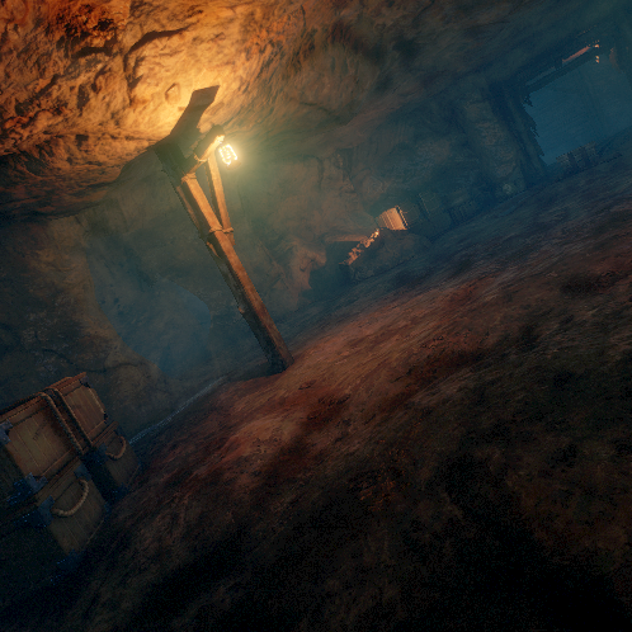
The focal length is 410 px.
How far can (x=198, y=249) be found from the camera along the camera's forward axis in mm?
13761

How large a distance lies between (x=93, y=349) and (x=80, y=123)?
5.63 m

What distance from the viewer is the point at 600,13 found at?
42.4 ft

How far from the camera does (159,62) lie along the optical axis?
16.8 ft

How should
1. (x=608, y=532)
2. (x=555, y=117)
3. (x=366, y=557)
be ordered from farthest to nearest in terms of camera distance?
(x=555, y=117), (x=366, y=557), (x=608, y=532)

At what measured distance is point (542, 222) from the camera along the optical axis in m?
8.77

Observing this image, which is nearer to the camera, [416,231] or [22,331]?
[22,331]

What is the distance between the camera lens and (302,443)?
4.49 meters

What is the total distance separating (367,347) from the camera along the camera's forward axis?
6.43 meters

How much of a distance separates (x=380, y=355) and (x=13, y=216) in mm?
7223

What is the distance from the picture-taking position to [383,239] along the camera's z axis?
15.0 metres

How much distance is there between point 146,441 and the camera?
26.0ft

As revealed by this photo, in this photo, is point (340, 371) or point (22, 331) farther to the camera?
point (22, 331)

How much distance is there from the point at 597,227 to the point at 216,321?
12902 millimetres

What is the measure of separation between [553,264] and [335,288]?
10904 mm

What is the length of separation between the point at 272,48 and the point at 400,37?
3665 mm

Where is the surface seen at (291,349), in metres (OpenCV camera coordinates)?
(-0.53, 0.74, 9.29)

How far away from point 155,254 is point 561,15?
15.8 m

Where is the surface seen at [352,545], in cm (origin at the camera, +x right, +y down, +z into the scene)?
(23, 142, 261)

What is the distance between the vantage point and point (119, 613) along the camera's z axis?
3.26 m

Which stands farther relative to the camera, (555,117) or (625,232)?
(555,117)

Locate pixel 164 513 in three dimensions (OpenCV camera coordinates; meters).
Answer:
(-1.49, 1.94, 4.23)

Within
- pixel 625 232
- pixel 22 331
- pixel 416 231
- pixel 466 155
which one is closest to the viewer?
pixel 625 232
